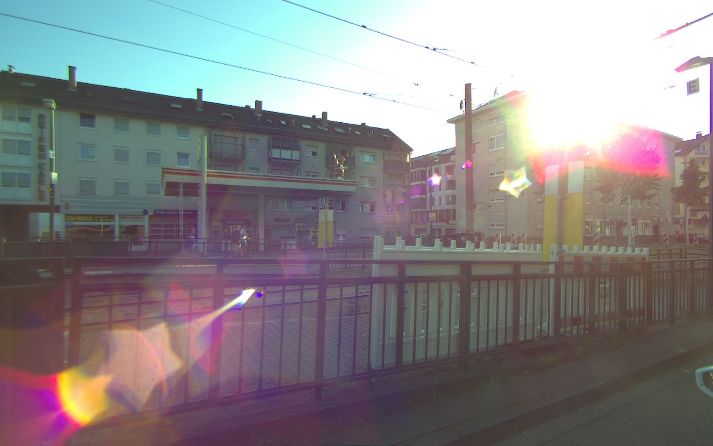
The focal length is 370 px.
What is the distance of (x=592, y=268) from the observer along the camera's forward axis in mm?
4667

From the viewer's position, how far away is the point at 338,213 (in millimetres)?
42524

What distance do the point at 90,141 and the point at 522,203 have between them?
40071mm

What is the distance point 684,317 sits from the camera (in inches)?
223

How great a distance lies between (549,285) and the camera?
414 centimetres

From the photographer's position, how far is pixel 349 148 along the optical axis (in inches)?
1703

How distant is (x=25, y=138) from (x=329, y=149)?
26.9m

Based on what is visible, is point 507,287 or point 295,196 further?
point 295,196

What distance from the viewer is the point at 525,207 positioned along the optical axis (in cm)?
3640

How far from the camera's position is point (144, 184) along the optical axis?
109 feet

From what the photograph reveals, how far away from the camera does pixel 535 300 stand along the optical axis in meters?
7.18

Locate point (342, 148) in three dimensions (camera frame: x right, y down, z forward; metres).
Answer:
(-1.97, -8.83, 43.66)

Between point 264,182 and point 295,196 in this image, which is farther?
point 295,196

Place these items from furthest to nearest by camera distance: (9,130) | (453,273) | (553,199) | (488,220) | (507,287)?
1. (488,220)
2. (9,130)
3. (553,199)
4. (507,287)
5. (453,273)

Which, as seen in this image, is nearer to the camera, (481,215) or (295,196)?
(295,196)

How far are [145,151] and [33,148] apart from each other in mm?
7770

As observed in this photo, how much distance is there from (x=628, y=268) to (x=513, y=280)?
2.55 metres

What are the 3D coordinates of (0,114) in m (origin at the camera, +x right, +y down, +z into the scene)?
(-28.18, -8.42, 28.73)

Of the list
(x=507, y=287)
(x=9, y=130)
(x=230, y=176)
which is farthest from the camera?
(x=9, y=130)

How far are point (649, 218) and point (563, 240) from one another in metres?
59.5

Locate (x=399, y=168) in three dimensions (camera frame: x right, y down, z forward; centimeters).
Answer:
(492, -675, 4536)

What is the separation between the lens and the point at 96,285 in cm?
889

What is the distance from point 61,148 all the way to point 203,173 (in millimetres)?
18517
